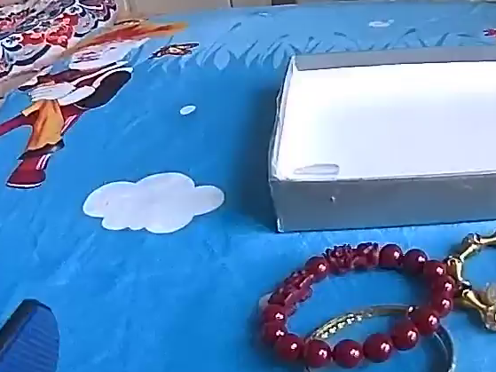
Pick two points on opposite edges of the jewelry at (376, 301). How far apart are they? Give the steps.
Actual size ≈ 8.5 cm
Edge pixels: (261, 318), (456, 290)
Apparent size = √((456 − 261)² + (318 − 290)²) = 197 px
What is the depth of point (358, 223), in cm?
27.8
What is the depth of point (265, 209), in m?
0.31
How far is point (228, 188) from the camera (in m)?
0.33
